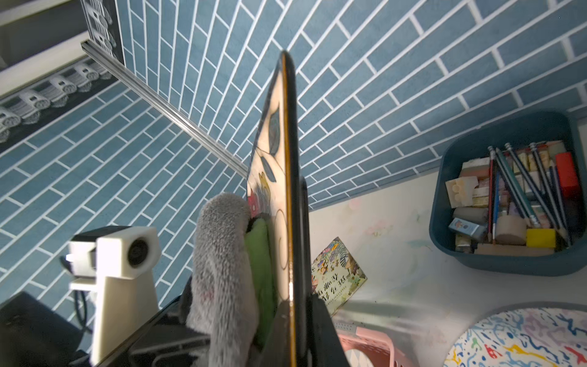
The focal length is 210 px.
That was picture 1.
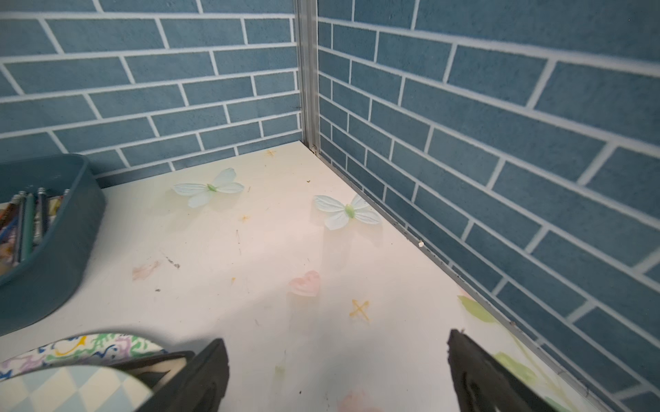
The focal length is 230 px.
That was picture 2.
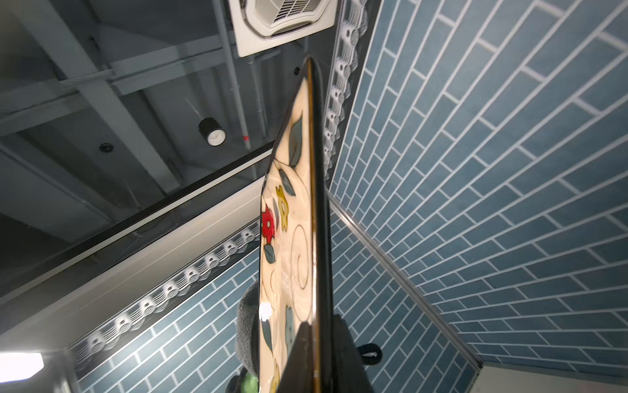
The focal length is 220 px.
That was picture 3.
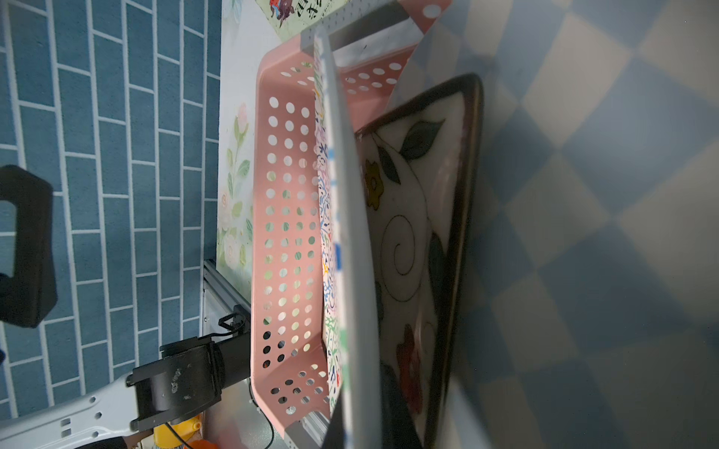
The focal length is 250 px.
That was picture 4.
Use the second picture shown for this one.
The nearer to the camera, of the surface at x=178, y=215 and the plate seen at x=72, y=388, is the plate seen at x=72, y=388.
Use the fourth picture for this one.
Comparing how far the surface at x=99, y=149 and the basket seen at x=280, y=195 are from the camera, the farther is the surface at x=99, y=149.
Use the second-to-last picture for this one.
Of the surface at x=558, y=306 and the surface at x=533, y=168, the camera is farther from the surface at x=558, y=306.
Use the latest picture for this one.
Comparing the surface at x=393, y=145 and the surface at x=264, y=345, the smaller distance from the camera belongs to the surface at x=393, y=145.
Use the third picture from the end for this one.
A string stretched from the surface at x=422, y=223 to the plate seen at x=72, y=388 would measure 0.410 meters.
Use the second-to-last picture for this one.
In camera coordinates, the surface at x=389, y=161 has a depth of 0.647 meters.
